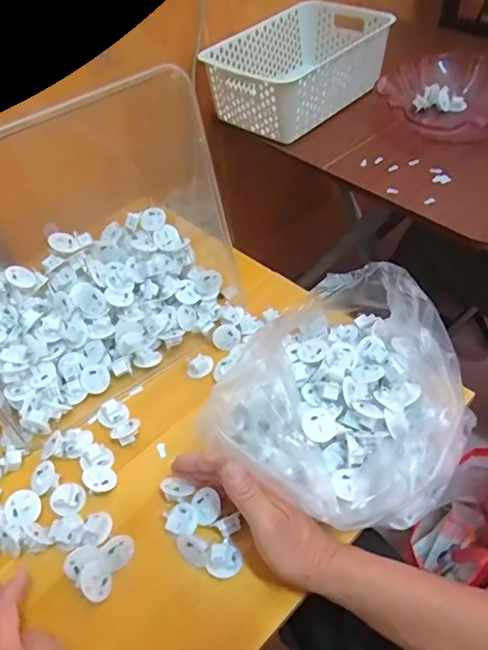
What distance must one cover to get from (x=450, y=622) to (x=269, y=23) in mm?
952

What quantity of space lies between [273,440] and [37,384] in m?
0.27

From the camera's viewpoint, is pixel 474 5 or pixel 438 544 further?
pixel 474 5

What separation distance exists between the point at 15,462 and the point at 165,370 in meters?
0.18

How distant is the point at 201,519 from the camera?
0.47 metres

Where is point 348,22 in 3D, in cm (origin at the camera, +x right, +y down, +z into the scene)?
(19.1, -54.9, 93.8)

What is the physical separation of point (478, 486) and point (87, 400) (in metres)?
0.68

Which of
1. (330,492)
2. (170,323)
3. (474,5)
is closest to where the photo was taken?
(330,492)

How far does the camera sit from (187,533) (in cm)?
45.7

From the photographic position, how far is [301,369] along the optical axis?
0.54 m

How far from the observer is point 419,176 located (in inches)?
30.33

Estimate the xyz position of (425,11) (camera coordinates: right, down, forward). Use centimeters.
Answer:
(41.7, -72.1, 118.7)

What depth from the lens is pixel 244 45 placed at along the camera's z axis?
92.0cm

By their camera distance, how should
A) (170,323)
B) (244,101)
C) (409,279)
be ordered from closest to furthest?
(409,279) → (170,323) → (244,101)

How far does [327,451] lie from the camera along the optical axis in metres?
0.49

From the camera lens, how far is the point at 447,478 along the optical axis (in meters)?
0.46

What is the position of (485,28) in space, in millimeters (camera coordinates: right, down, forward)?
(532, -652, 1135)

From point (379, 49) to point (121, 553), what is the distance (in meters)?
0.87

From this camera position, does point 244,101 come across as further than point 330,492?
Yes

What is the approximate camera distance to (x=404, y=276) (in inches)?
20.05

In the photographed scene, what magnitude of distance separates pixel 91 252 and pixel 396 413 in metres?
0.39

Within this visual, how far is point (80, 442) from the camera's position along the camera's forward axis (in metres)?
0.53

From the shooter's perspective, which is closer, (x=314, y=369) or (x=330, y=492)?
(x=330, y=492)
